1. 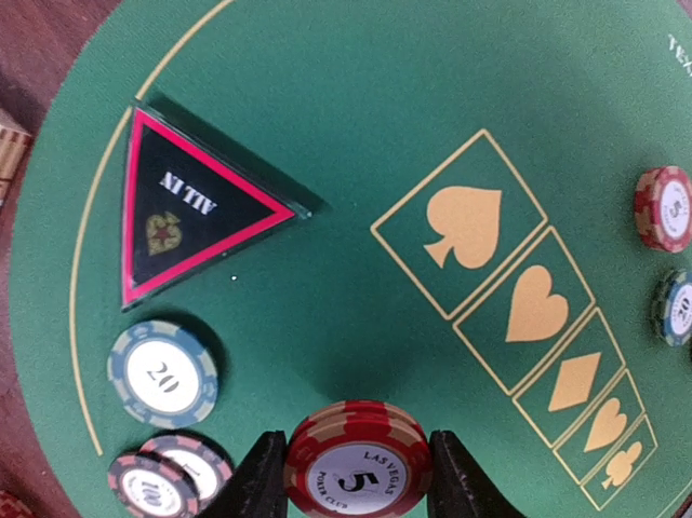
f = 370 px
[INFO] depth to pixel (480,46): 116 millimetres
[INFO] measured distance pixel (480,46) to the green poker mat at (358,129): 60 millimetres
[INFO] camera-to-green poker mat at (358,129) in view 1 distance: 114 millimetres
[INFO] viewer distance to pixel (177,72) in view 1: 104 millimetres
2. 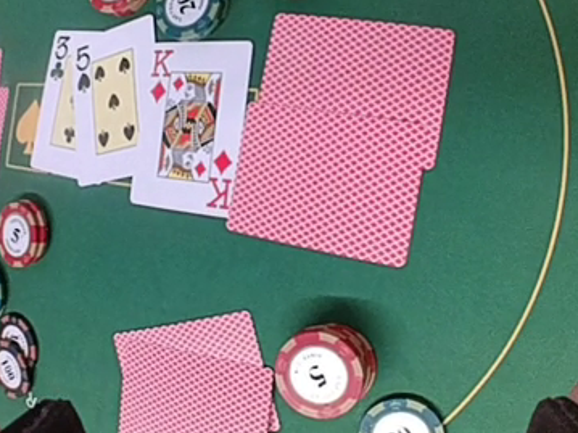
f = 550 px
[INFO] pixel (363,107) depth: 240 millimetres
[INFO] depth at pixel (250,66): 260 millimetres
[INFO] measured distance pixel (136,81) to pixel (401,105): 146 millimetres
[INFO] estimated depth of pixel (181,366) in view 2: 276 millimetres
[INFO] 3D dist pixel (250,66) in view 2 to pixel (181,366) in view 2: 157 millimetres
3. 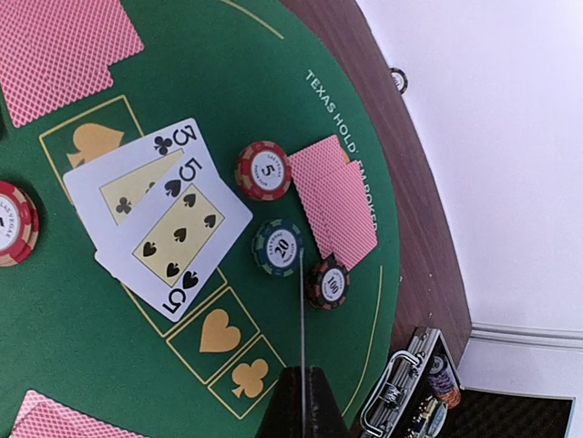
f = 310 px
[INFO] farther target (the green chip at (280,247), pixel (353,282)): pixel (353,282)
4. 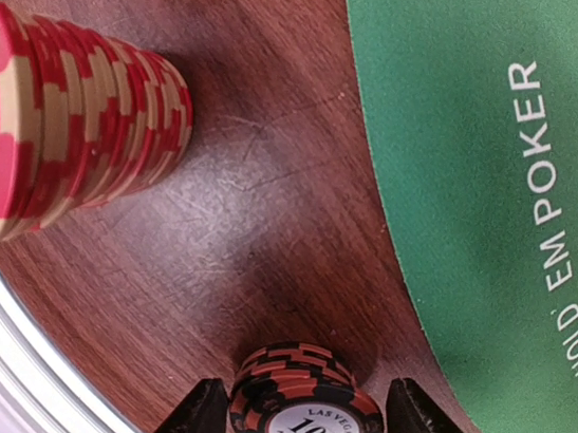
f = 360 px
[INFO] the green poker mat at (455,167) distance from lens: 86 millimetres
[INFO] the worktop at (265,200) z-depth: 94 millimetres
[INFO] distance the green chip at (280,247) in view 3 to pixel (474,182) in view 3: 354 millimetres
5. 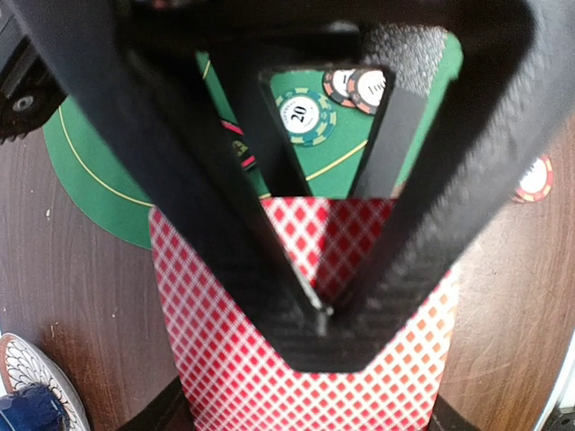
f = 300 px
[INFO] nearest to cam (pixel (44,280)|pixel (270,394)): pixel (270,394)
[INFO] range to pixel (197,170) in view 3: 182 millimetres
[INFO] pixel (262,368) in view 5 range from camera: 60 millimetres
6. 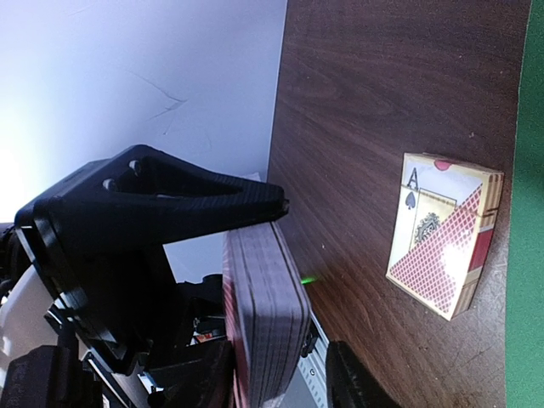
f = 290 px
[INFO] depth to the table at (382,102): 213 millimetres
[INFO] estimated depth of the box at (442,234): 149 millimetres
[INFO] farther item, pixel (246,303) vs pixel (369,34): pixel (369,34)
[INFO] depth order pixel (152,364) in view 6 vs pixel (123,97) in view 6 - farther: pixel (123,97) in view 6
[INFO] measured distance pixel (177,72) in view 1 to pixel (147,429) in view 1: 130 millimetres
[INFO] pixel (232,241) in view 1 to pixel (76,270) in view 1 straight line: 64 millimetres
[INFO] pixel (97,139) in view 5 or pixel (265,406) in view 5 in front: pixel (265,406) in view 5
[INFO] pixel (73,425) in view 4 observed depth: 124 millimetres
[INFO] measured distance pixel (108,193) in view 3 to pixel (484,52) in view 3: 410 millimetres
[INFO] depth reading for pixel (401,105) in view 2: 234 millimetres
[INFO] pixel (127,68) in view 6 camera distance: 377 millimetres
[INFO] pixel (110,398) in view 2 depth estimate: 297 millimetres
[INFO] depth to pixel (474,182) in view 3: 414 millimetres
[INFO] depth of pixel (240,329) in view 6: 68 millimetres
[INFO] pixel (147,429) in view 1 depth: 113 millimetres
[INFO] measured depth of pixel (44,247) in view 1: 103 millimetres
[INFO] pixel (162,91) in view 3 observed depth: 167 millimetres
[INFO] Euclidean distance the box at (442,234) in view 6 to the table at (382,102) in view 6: 119 millimetres
